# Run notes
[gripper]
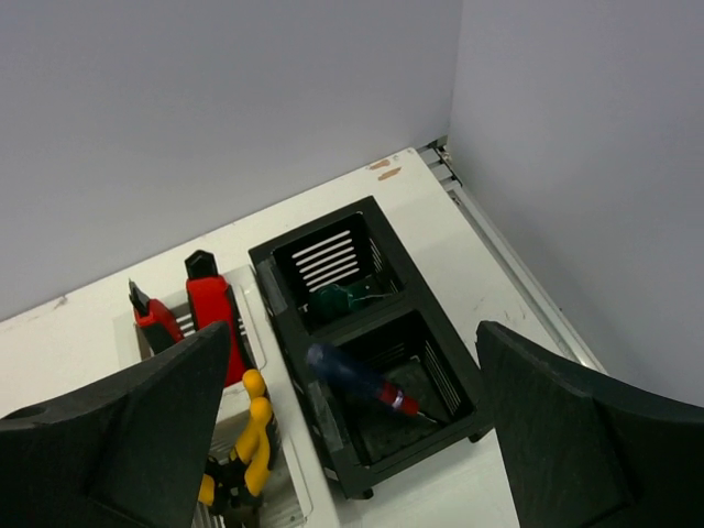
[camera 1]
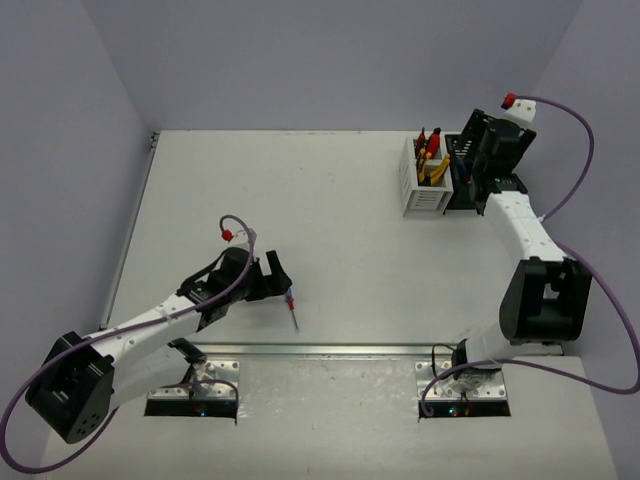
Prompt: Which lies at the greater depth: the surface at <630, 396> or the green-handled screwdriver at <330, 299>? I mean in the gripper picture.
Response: the green-handled screwdriver at <330, 299>

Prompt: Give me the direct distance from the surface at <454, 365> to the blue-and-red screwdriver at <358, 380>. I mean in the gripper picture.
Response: around 6.2 centimetres

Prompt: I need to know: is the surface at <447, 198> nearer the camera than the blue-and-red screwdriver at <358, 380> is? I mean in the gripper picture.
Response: no

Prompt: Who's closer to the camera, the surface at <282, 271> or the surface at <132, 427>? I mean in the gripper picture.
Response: the surface at <132, 427>

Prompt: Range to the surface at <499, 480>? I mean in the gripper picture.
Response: around 35.1 centimetres

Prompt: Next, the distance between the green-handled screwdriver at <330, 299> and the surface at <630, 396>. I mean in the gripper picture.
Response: around 30.0 centimetres

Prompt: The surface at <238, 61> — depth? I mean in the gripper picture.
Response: around 35.7 centimetres

